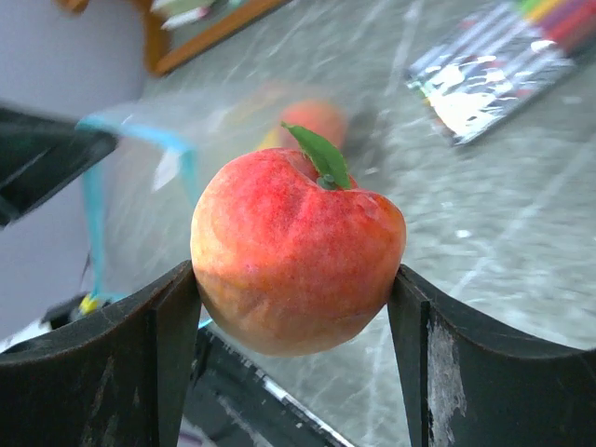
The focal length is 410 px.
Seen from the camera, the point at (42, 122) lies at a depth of 10.5in.
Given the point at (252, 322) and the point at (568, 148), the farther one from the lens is the point at (568, 148).
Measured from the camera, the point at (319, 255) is 4.5in away.
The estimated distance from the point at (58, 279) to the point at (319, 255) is 30.7in.
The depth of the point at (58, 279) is 29.4in.
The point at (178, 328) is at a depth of 4.4in.
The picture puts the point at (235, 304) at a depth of 4.6in.
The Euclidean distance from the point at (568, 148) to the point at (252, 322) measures 11.6in.
